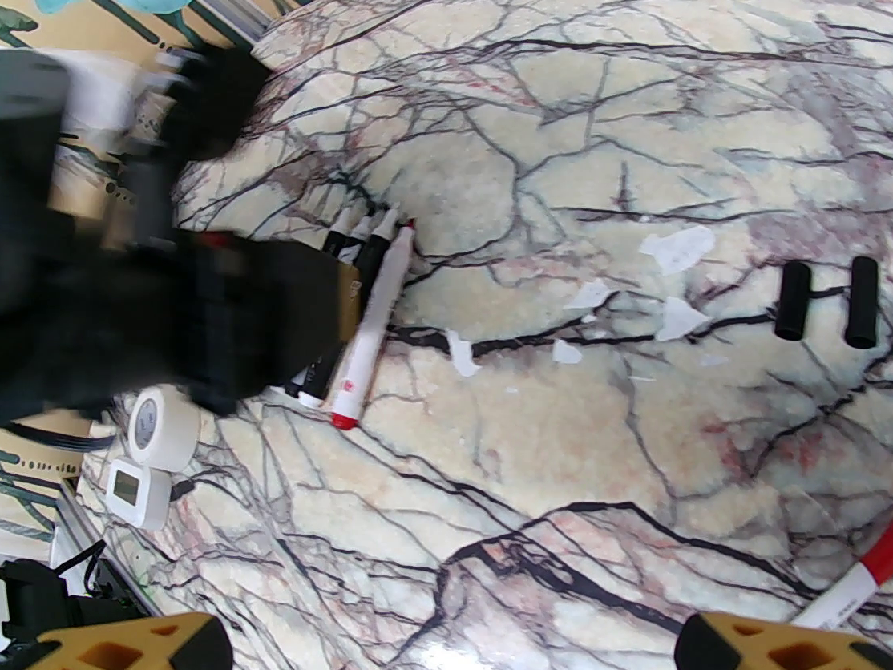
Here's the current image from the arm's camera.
[request] To tow the capped marker @ (846,594) toward the nearer side edge of the picture, do you pull it right?
[reply] yes
[request] From the camera's perspective, if the gripper moves sideways to knock the removed pen caps @ (862,302) aside, is the gripper side farthest from the removed pen caps @ (862,302) its right or left?
[reply] left
[request] Sweeping right in the camera image, does the gripper travel toward or away from the capped marker @ (846,594)?
[reply] toward
[request] Turn the image a quarter turn counterclockwise. Which of the removed pen caps @ (862,302) or the capped marker @ (846,594) would then be further right?
[reply] the capped marker
